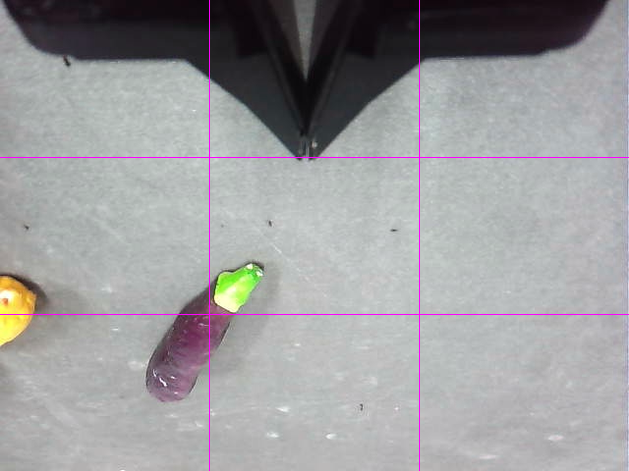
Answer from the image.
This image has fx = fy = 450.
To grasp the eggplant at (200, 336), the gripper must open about 4 centimeters.
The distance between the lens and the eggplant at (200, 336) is 30 centimeters.
